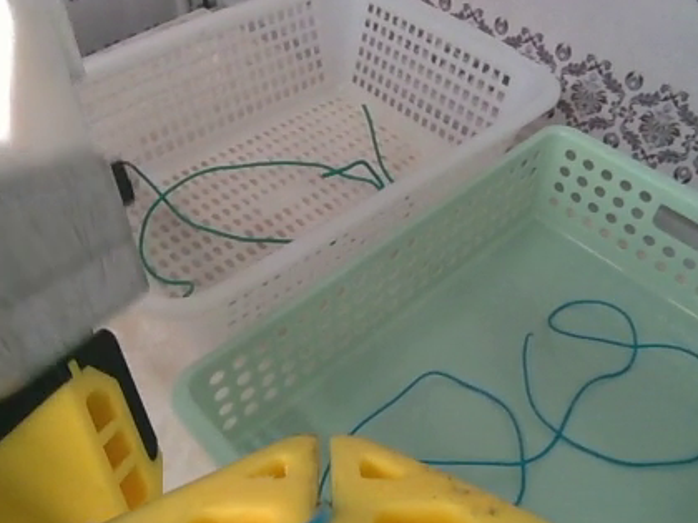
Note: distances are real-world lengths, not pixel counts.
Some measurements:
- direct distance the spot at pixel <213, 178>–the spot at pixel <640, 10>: 34.9 cm
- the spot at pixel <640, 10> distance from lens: 46.0 cm
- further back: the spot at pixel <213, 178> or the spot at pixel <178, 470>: the spot at pixel <213, 178>
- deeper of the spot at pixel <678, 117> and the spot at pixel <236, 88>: the spot at pixel <236, 88>
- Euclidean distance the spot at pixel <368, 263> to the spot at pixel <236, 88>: 25.9 cm
